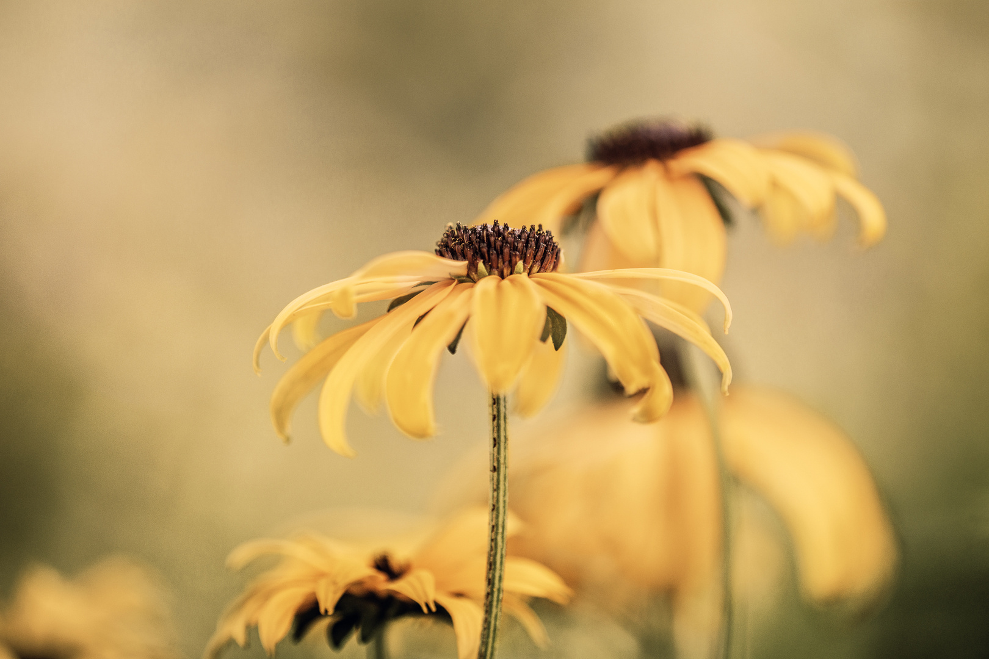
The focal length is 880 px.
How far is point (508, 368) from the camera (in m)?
0.107
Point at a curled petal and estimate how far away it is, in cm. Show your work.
Position in the image: (365, 357)
Opposite edges: (320, 430), (446, 280)
Apparent span = √((446 − 320)² + (430 − 280)²) = 196 px
Physical span ≈ 2.7 cm
Depth = focal length × physical span / apparent span = 880 × 2.7 / 196 = 12.1 cm
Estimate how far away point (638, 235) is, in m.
0.161
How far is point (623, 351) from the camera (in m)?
0.112
